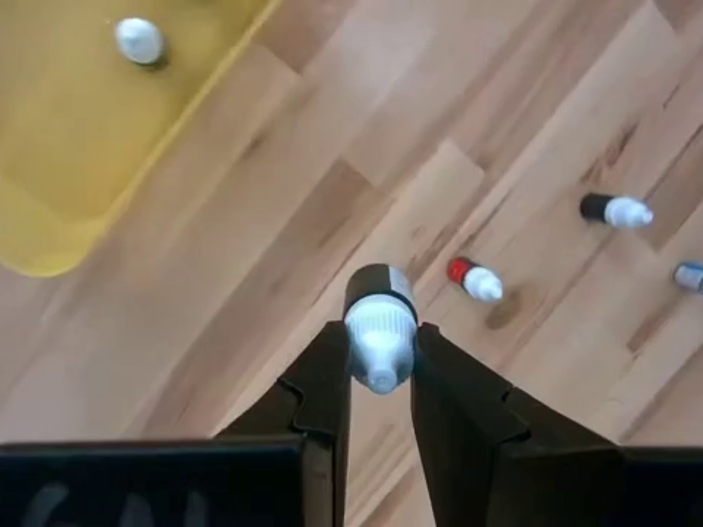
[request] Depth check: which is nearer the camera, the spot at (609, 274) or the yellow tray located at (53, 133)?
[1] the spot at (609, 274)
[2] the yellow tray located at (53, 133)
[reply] 2
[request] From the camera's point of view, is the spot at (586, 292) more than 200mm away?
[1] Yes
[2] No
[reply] 1
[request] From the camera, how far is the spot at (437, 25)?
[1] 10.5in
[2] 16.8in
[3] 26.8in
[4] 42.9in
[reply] 1
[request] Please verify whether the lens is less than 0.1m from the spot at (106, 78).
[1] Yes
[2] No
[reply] 2
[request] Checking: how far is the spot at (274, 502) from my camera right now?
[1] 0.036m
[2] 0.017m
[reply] 1
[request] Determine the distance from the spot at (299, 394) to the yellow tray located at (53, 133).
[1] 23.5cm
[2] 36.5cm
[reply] 1
